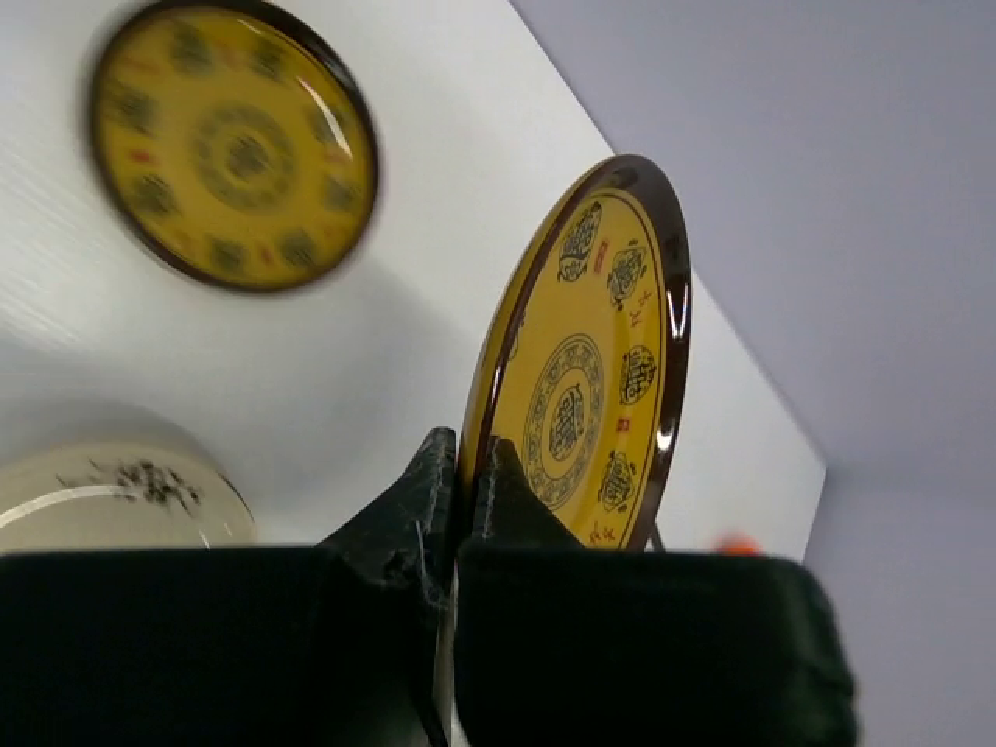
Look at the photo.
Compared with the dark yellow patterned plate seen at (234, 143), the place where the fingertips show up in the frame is lower.
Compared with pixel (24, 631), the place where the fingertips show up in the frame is higher.
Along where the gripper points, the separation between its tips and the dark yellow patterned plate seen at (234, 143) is 0.21 m.
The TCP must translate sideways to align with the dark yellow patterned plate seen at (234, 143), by 0.13 m to the left.
